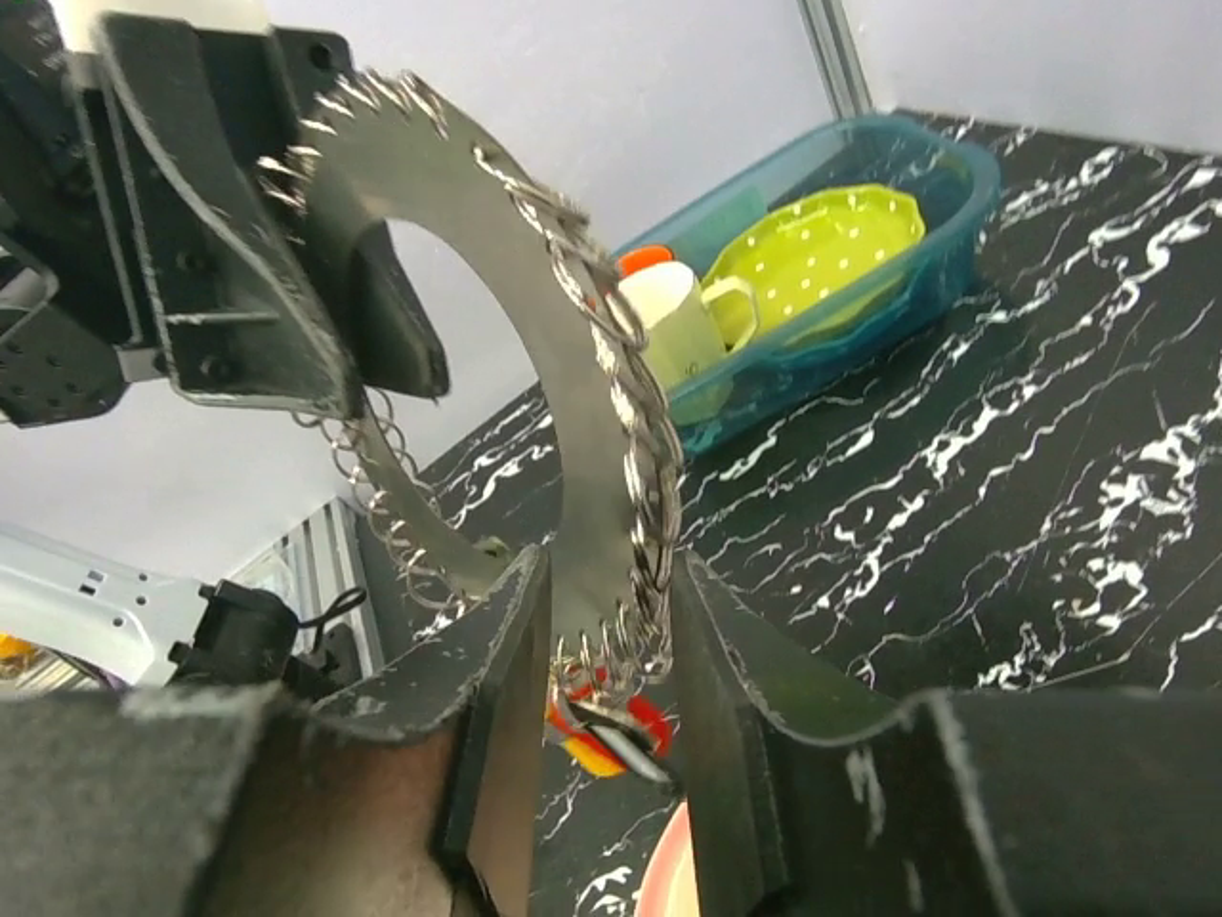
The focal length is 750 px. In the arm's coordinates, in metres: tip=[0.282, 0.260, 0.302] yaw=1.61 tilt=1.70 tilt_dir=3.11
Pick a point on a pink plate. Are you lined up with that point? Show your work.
Pink plate: pixel (669, 889)
Going straight down, the gripper lands at: (610, 565)
Offset right in the picture ≈ -0.112 m, after correcting for the viewing angle (in raw pixels, the point is right of the landing spot)
Offset up in the picture ≈ 0.042 m, after correcting for the viewing angle (in raw pixels, the point is below the landing spot)
Picture right, in the arm's axes = (cos(yaw), sin(yaw)) = (cos(1.61), sin(1.61)) = (-0.039, 0.999)
Picture up, in the arm's axes = (-sin(yaw), cos(yaw)) = (-0.999, -0.039)
Move = offset right × picture right + offset up × picture up = -0.112 × (-0.039, 0.999) + 0.042 × (-0.999, -0.039) = (-0.038, -0.114) m
Target = tip + move = (0.282, 0.260) + (-0.038, -0.114) = (0.244, 0.146) m
Distance to move = √((-0.038)² + (-0.114)²) = 0.120 m
Lined up (within 0.02 m)? 0.120 ≥ 0.02, so no
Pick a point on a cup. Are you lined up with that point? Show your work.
Cup: pixel (676, 310)
Going straight down, the gripper lands at: (610, 565)
Offset right in the picture ≈ -0.031 m, after correcting for the viewing angle (in raw pixels, the point is right of the landing spot)
Offset up in the picture ≈ 0.378 m
Picture right, in the arm's axes = (cos(yaw), sin(yaw)) = (cos(1.61), sin(1.61)) = (-0.039, 0.999)
Picture up, in the arm's axes = (-sin(yaw), cos(yaw)) = (-0.999, -0.039)
Move = offset right × picture right + offset up × picture up = -0.031 × (-0.039, 0.999) + 0.378 × (-0.999, -0.039) = (-0.376, -0.046) m
Target = tip + move = (0.282, 0.260) + (-0.376, -0.046) = (-0.094, 0.214) m
Distance to move = √((-0.376)² + (-0.046)²) = 0.379 m
Lined up (within 0.02 m)? 0.379 ≥ 0.02, so no
